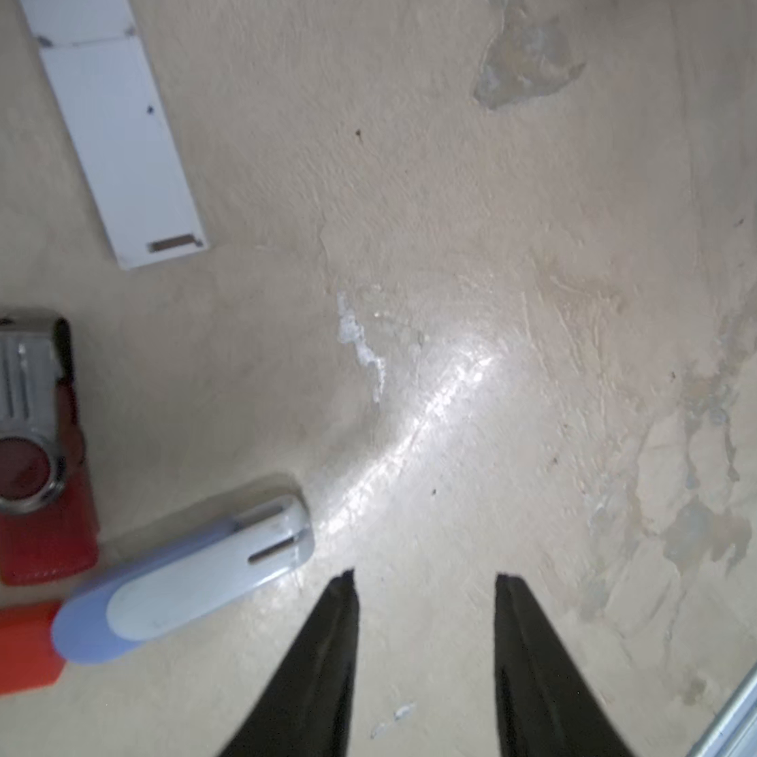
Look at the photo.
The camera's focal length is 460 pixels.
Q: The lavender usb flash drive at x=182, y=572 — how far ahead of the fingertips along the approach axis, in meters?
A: About 0.012 m.
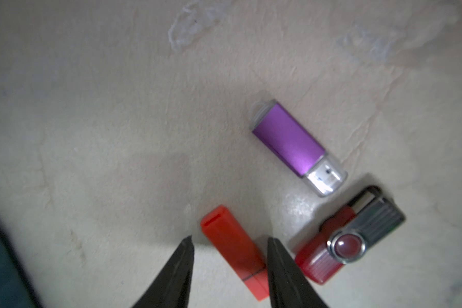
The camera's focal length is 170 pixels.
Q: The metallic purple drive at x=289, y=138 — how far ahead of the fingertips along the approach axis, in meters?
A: About 0.009 m.
